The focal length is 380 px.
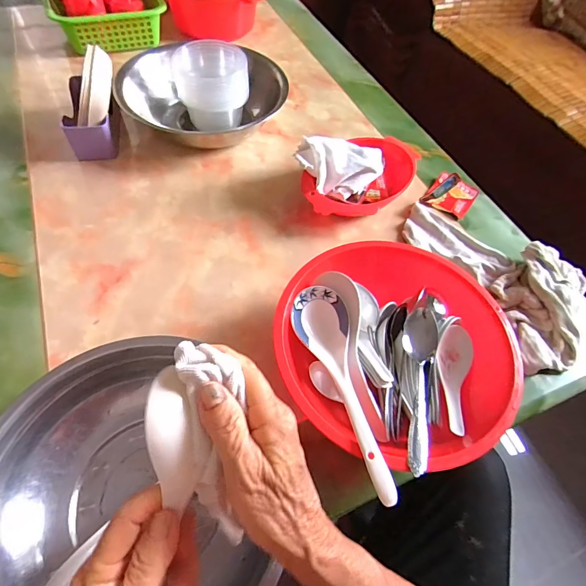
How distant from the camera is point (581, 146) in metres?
0.844

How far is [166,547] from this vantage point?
221 millimetres

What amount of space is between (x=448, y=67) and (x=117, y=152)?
3.251ft

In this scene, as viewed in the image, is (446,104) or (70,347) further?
(446,104)

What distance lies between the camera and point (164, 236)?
0.538 metres

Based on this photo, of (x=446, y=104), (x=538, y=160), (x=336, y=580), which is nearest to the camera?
(x=336, y=580)

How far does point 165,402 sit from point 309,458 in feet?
0.706

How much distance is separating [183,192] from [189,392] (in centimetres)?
42.8

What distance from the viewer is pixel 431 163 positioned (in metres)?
0.657

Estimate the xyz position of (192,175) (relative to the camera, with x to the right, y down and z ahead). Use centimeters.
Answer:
(-16.1, -18.8, 60.8)

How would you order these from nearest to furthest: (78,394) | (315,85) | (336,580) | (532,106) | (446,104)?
(336,580) → (78,394) → (315,85) → (532,106) → (446,104)

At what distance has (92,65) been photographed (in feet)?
1.797

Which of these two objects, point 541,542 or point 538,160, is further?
point 538,160

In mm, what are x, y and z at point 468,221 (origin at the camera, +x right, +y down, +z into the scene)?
(279, -114, 601)

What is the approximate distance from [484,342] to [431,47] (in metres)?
1.087

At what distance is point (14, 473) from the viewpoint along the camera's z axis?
1.090 ft

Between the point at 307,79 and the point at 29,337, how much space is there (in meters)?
0.697

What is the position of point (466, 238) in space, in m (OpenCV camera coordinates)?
(0.264, -0.083, 0.574)

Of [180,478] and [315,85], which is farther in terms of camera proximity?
[315,85]

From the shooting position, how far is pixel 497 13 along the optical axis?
1.156 metres

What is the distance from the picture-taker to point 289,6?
3.182ft

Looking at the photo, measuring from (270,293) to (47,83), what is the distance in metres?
0.629

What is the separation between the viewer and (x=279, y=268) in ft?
1.693
